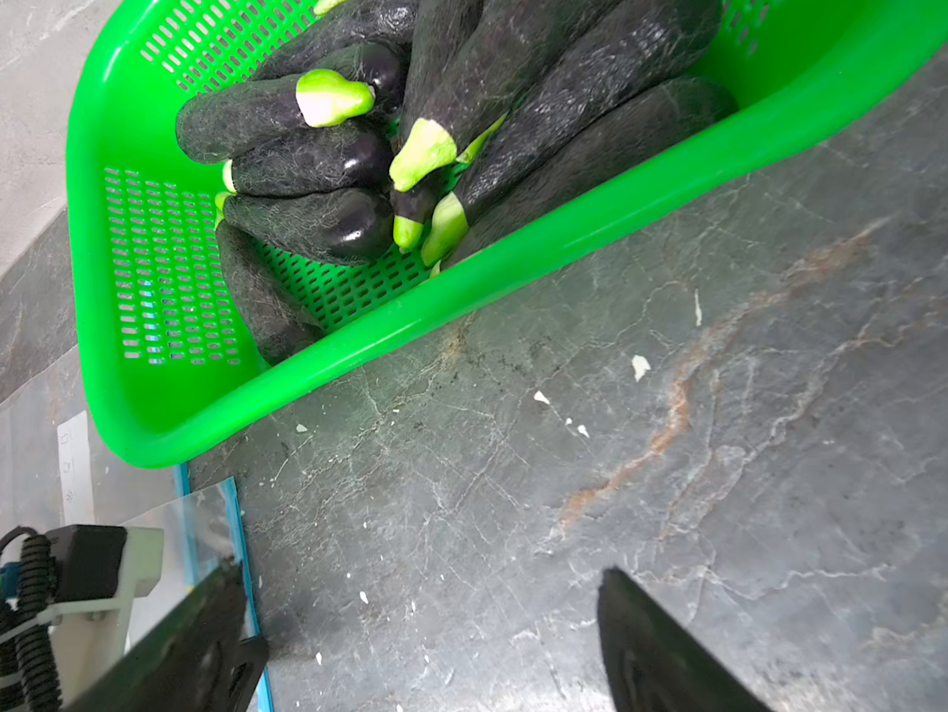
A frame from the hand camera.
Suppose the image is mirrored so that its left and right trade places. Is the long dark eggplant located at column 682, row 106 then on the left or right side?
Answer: left
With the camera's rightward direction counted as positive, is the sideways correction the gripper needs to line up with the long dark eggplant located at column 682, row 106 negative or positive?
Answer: positive
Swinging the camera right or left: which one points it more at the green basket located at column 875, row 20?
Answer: right
